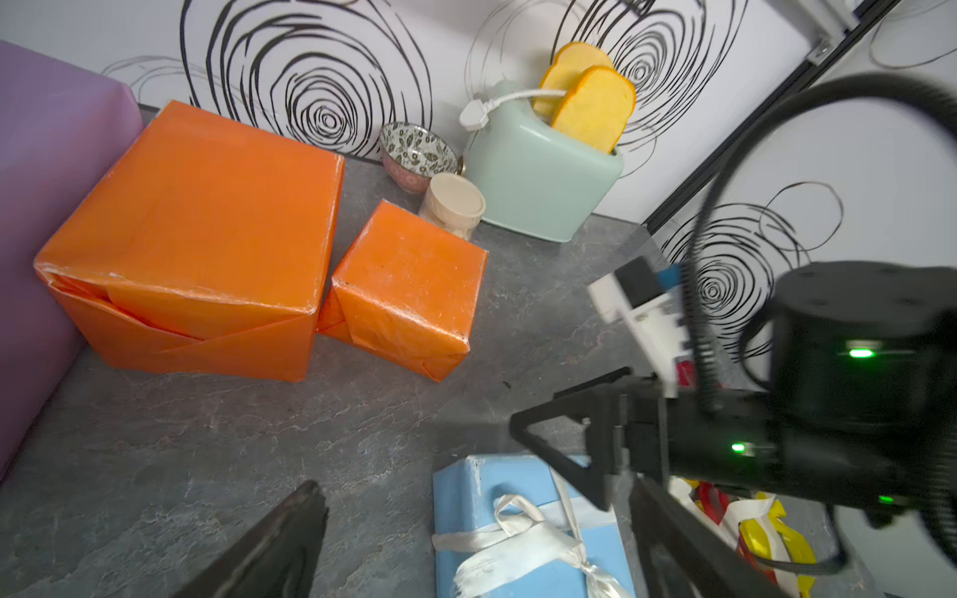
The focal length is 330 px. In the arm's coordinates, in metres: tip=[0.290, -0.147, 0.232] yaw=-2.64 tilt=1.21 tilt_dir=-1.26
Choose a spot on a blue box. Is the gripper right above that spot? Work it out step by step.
Blue box: at (470, 484)
Going straight down, the gripper lands at: (342, 558)
Error right in the image ≈ 0.067 m
Error up in the image ≈ 0.037 m
Image right, in the arm's axes = (cos(yaw), sin(yaw)) = (cos(-2.64), sin(-2.64)) = (-0.877, -0.481)
Image up, in the arm's axes = (-sin(yaw), cos(yaw)) = (0.481, -0.877)
Move = error right × image right + error up × image up = 0.067 × (-0.877, -0.481) + 0.037 × (0.481, -0.877) = (-0.041, -0.065) m
New position = tip + move = (0.290, -0.147) + (-0.041, -0.065) = (0.249, -0.212) m
Distance to move = √((-0.041)² + (-0.065)²) = 0.077 m
Lined up (within 0.02 m)? 0.077 ≥ 0.02, so no
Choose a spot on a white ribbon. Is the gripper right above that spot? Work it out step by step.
White ribbon: at (516, 544)
Going straight down, the gripper lands at: (342, 558)
Error right in the image ≈ 0.097 m
Error up in the image ≈ 0.004 m
Image right, in the arm's axes = (cos(yaw), sin(yaw)) = (cos(-2.64), sin(-2.64)) = (-0.877, -0.481)
Image up, in the arm's axes = (-sin(yaw), cos(yaw)) = (0.481, -0.877)
Move = error right × image right + error up × image up = 0.097 × (-0.877, -0.481) + 0.004 × (0.481, -0.877) = (-0.083, -0.050) m
New position = tip + move = (0.290, -0.147) + (-0.083, -0.050) = (0.207, -0.197) m
Distance to move = √((-0.083)² + (-0.050)²) = 0.097 m
Lined up (within 0.02 m)? 0.097 ≥ 0.02, so no
